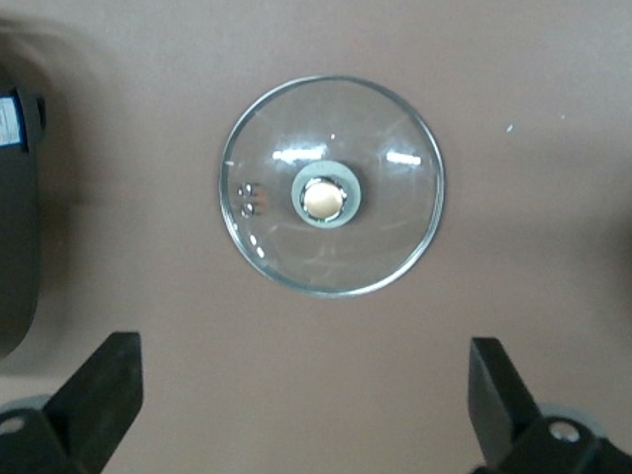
the lid located at [331, 179] distance from fingertips: 40 cm
